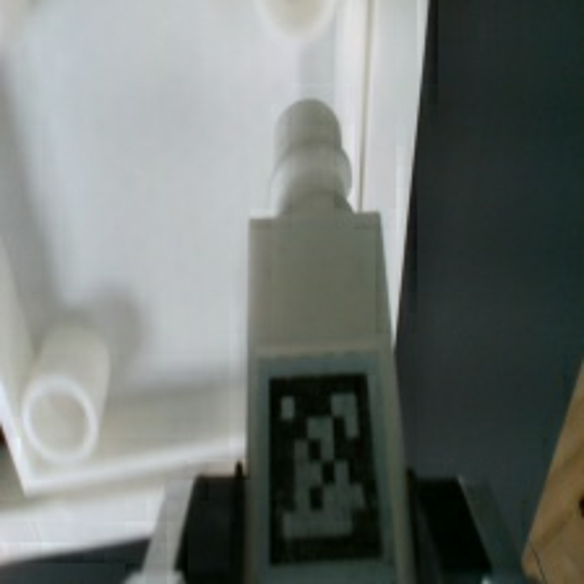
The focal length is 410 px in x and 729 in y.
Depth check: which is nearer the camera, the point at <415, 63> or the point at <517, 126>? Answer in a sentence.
Looking at the point at <415, 63> and the point at <517, 126>, what sits nearer the lens is the point at <415, 63>.
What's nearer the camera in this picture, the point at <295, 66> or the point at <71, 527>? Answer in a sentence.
For the point at <295, 66> versus the point at <71, 527>, closer to the camera is the point at <295, 66>.
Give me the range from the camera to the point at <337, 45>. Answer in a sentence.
The depth of the point at <337, 45> is 181 millimetres.
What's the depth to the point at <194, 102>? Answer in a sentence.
Measured from the camera, the point at <194, 102> is 180 millimetres away.
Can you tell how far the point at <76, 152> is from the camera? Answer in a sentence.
Relative to the camera, the point at <76, 152> sits at a depth of 180 millimetres.
